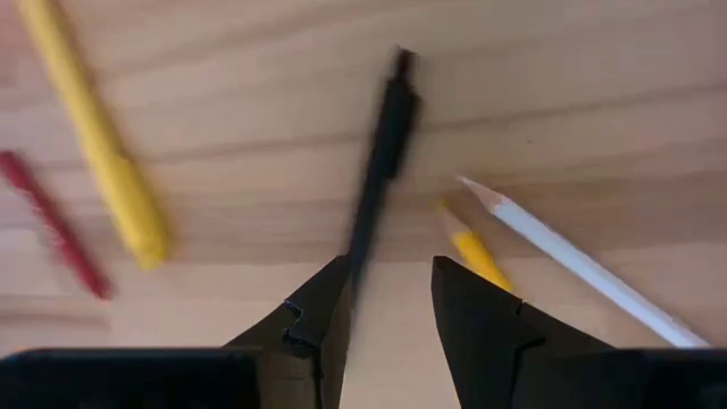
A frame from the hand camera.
> wrist view, fingers at the slim black pen seen at <377, 153>, up or down?
a. up
b. down
a
> How far to go forward till I'm level with the slim black pen seen at <377, 153>?
a. 5.4 centimeters
b. 1.3 centimeters
c. 10.8 centimeters
d. 2.7 centimeters
d
> Find the left/right offset of the slim black pen seen at <377, 153> relative to the tips of the gripper.
left 0.5 centimeters
